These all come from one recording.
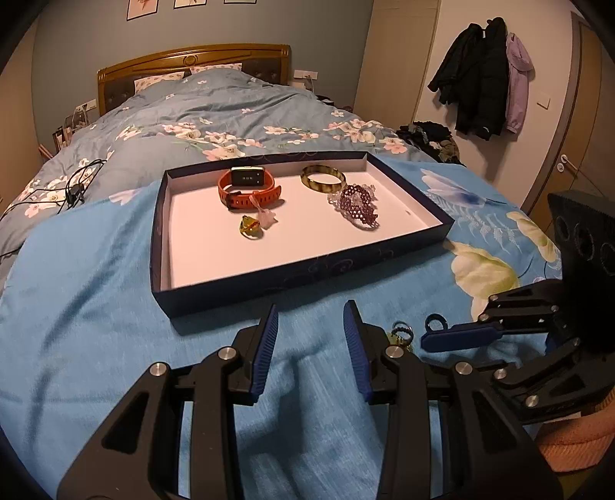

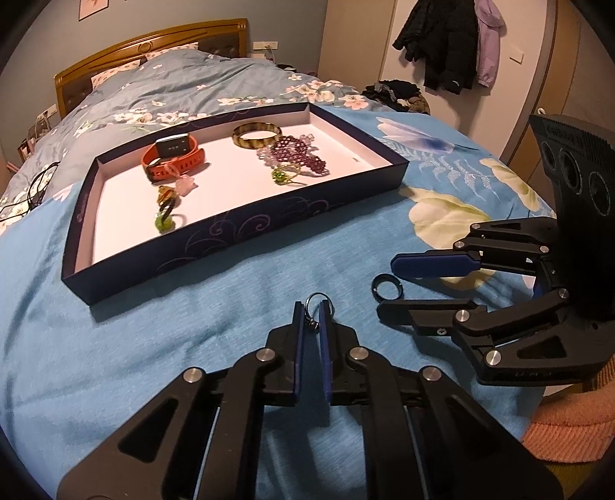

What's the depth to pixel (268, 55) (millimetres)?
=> 1738 mm
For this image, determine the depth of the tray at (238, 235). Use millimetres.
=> 151 mm
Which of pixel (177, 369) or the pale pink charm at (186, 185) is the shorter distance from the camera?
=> pixel (177, 369)
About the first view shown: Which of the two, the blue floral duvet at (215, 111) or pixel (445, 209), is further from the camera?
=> the blue floral duvet at (215, 111)
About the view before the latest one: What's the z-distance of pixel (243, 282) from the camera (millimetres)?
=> 151 mm
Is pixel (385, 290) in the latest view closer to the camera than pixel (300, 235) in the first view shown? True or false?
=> true
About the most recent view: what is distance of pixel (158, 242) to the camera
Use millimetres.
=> 116 mm
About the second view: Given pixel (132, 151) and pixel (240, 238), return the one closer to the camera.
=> pixel (240, 238)
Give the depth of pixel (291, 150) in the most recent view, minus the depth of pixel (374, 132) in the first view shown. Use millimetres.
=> -589 mm
